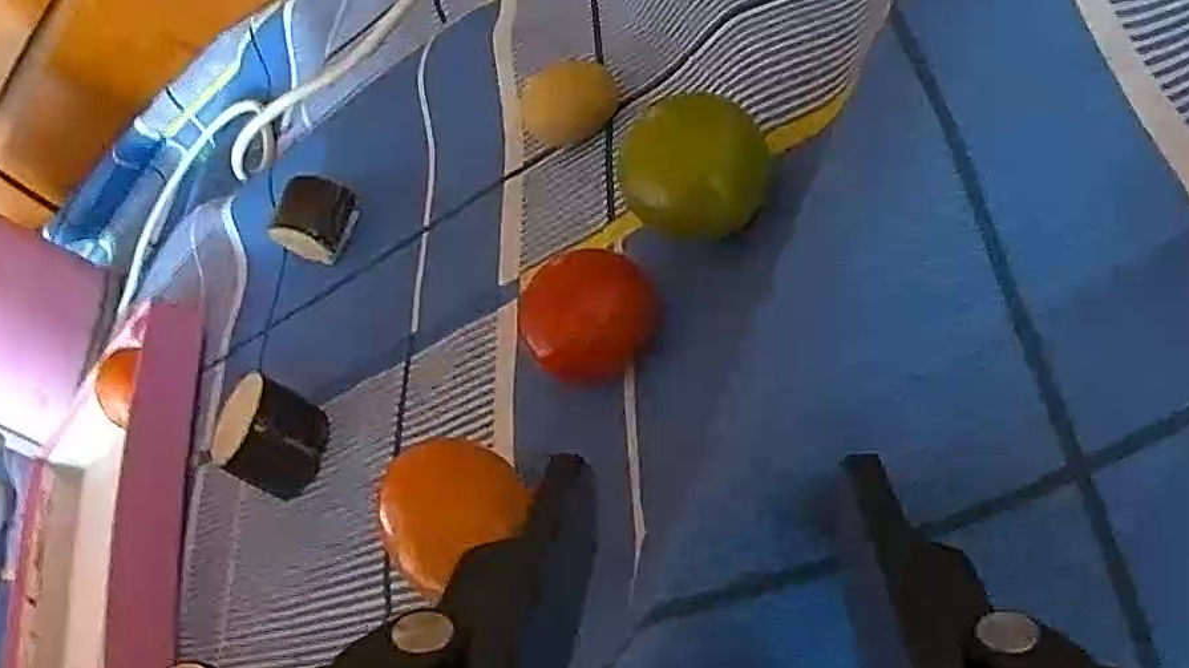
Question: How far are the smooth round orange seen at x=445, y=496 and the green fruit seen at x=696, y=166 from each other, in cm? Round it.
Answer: The real-world distance between the smooth round orange seen at x=445, y=496 and the green fruit seen at x=696, y=166 is approximately 9 cm.

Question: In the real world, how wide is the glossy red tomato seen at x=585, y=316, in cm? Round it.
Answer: Side to side, the width of the glossy red tomato seen at x=585, y=316 is about 3 cm.

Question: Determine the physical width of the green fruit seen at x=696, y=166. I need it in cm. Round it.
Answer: From the image, the width of the green fruit seen at x=696, y=166 is estimated at 3 cm.

